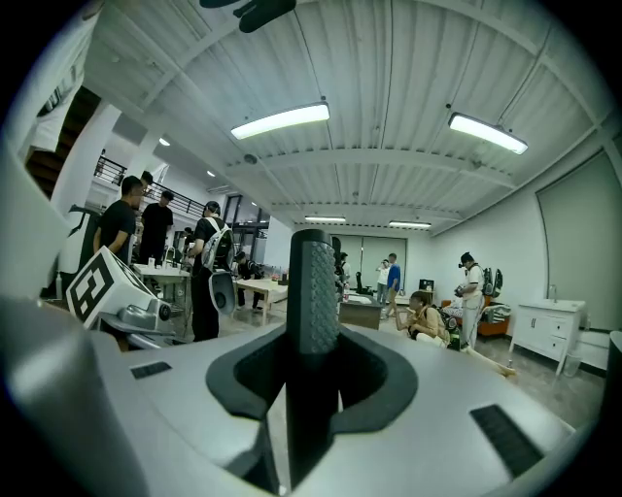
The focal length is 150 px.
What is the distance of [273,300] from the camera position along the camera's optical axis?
6.523 ft

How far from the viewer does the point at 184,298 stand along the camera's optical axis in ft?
5.892

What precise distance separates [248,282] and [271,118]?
2.169 m

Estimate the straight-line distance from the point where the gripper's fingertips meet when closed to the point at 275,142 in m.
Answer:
2.553

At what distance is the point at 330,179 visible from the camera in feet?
9.196

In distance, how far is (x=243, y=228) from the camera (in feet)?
16.639

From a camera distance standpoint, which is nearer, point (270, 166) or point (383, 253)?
point (270, 166)

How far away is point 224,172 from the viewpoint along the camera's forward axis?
2.461m

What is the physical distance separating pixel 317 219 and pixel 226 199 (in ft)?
12.878

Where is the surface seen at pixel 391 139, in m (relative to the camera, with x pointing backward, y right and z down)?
(-1.583, 1.061, -1.504)

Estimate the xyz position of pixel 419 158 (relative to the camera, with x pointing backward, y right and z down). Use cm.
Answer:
(-162.8, 151.5, -130.0)

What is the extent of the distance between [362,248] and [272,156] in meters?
3.745

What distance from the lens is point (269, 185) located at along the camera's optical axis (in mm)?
3288

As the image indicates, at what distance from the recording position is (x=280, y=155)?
7.220 feet

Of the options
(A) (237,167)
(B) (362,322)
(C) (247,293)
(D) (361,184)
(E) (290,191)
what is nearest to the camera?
(B) (362,322)

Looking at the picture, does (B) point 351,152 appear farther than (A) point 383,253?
No

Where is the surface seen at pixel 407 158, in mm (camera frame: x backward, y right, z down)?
(-1676, 1340, -1291)

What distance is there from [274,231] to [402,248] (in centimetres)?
438.2

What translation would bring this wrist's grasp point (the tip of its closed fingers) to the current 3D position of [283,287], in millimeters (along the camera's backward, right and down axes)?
(-2223, -479, 573)

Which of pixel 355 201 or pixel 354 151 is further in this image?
pixel 355 201

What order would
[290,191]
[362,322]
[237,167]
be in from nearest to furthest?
[362,322] → [237,167] → [290,191]

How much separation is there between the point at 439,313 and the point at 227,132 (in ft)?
12.510

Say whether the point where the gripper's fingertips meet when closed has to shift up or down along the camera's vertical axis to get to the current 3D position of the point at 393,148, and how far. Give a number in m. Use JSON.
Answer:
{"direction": "up", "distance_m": 1.530}

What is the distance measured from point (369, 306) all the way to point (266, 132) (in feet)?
8.670

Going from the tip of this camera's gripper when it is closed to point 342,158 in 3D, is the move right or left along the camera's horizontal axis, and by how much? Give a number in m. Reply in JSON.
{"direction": "right", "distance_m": 0.437}

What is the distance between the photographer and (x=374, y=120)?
53.85 inches

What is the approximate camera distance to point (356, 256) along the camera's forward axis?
15.585ft
